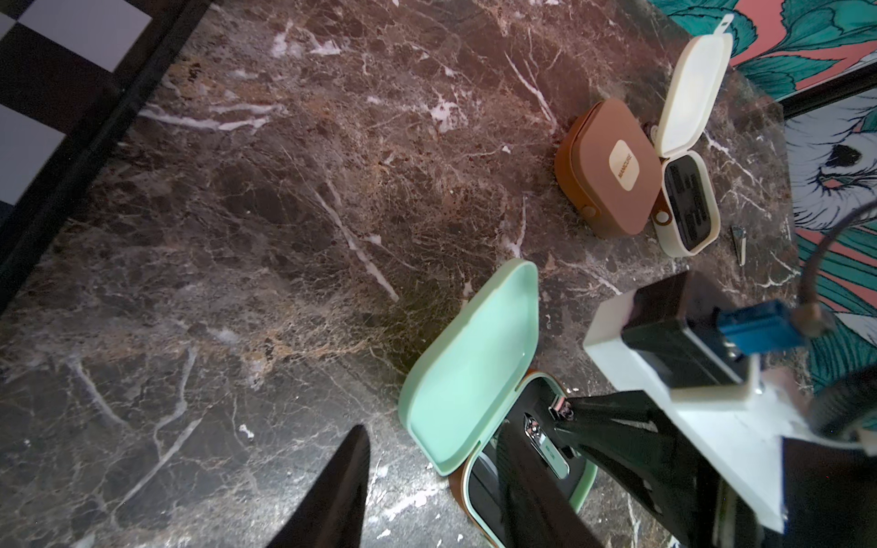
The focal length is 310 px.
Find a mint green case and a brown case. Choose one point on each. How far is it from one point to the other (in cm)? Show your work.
Mint green case: at (498, 326), depth ≈ 17.2 cm
Brown case: at (604, 151), depth ≈ 28.3 cm
Offset in the image plane ≈ 17.9 cm
Depth offset = 28.3 - 17.2 = 11.1 cm
Straight-line distance = √(offset in the image plane² + depth offset²) = √(17.9² + 11.1²) = 21.1 cm
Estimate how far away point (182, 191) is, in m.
0.17
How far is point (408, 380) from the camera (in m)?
0.13
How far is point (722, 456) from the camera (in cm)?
11.8
